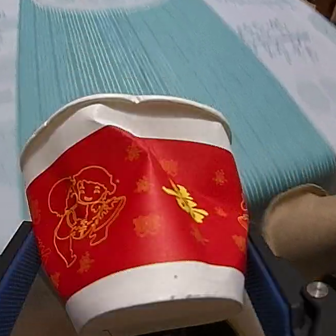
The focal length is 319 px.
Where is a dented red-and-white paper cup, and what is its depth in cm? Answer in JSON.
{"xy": [135, 212], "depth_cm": 8.3}
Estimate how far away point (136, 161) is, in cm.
8.8
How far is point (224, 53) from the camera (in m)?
0.32
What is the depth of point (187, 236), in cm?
8.2
